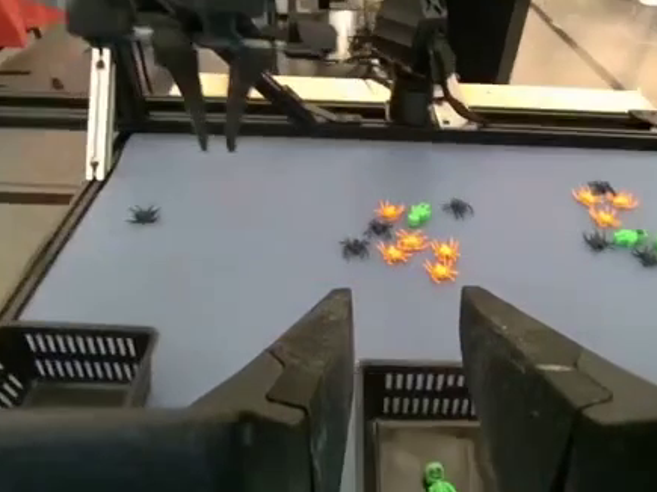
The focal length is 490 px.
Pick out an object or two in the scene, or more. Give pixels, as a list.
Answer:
- green trinket (438, 486)

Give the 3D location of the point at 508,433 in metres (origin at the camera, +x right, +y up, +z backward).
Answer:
(0.029, -0.030, -0.078)

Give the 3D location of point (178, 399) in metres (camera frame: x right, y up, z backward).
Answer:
(-0.105, -0.109, -0.358)

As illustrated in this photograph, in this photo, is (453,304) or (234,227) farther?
(234,227)

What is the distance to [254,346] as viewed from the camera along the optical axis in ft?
1.282

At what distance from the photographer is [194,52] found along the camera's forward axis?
33.9cm

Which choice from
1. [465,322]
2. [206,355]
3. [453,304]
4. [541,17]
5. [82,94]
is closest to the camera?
[465,322]

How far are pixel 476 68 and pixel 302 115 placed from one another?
2.072 meters

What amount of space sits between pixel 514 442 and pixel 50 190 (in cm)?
202.1

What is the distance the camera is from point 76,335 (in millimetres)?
337

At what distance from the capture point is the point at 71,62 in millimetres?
2590

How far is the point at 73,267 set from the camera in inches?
17.86

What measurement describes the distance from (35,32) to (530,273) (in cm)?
322.3

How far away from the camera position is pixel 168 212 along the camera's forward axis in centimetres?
51.5

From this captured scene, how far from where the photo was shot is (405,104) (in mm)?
609

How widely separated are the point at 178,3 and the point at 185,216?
0.783 ft

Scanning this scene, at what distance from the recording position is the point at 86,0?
0.989 feet

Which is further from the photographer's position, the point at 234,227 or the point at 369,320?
the point at 234,227
